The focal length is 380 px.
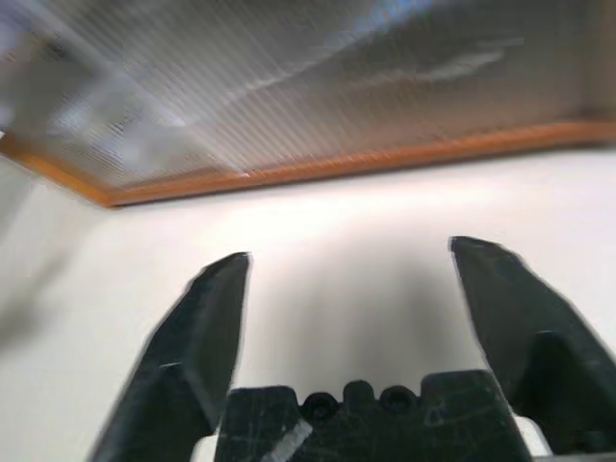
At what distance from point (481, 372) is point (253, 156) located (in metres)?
0.224

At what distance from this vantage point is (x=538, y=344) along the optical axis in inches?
2.58

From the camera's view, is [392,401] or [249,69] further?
[249,69]

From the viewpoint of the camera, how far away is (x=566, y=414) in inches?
2.45

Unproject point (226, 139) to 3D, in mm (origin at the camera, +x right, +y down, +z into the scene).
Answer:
(-52, -62, 258)

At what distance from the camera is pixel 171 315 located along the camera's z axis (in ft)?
0.248

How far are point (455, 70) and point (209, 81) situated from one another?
132 mm

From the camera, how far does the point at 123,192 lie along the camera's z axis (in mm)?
354

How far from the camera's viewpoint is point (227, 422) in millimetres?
59

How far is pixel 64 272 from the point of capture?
1.124 ft

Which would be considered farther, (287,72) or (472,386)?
(287,72)

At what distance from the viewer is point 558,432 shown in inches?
2.52

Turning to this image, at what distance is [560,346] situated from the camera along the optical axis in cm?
6.3

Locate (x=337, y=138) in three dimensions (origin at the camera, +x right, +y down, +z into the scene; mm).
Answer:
(20, -54, 224)

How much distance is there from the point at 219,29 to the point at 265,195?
104 mm

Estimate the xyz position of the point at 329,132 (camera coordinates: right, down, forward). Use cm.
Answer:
(1.6, -5.7, 22.2)

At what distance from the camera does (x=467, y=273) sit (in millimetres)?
97

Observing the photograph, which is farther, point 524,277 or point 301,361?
point 301,361

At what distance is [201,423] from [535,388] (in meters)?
0.062

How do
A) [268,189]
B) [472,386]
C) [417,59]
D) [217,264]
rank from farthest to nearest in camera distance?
[268,189] → [417,59] → [217,264] → [472,386]

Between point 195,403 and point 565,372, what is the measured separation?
0.064 meters

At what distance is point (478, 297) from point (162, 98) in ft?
0.733

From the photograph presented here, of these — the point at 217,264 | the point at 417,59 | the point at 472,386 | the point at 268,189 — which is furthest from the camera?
the point at 268,189
